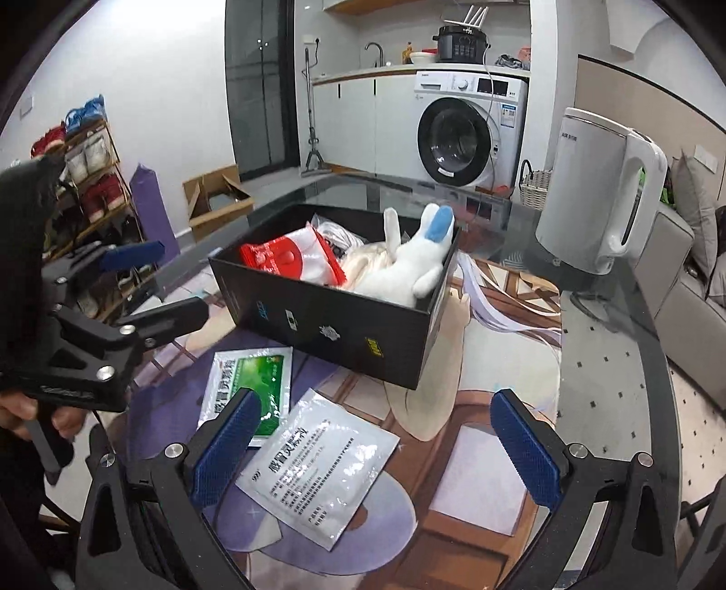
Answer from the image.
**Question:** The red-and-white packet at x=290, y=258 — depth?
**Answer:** about 199 millimeters

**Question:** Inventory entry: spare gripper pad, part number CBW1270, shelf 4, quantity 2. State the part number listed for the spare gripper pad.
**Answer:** The part number for the spare gripper pad is CBW1270.

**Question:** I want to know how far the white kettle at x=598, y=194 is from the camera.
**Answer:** about 251 millimeters

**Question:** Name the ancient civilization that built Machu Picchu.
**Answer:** The Inca

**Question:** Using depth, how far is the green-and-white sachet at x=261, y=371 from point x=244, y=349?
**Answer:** about 35 millimeters

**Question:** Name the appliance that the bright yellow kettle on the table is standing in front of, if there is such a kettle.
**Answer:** There is no bright yellow kettle; the kettle on the table is white.

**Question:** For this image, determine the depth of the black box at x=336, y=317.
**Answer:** about 173 millimeters

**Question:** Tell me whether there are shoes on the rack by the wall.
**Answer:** Yes, there are shoes on the rack by the wall.

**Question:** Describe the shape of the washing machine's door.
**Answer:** The washing machine's door is round.

